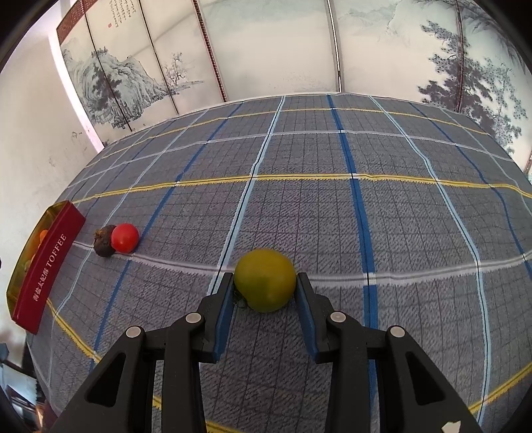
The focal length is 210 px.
> Is the yellow-green fruit at column 265, row 274 more than 9 centimeters in width? True or false?
False.
> Which is more close to camera, the red fruit at column 124, row 236 or the yellow-green fruit at column 265, row 274?
The yellow-green fruit.
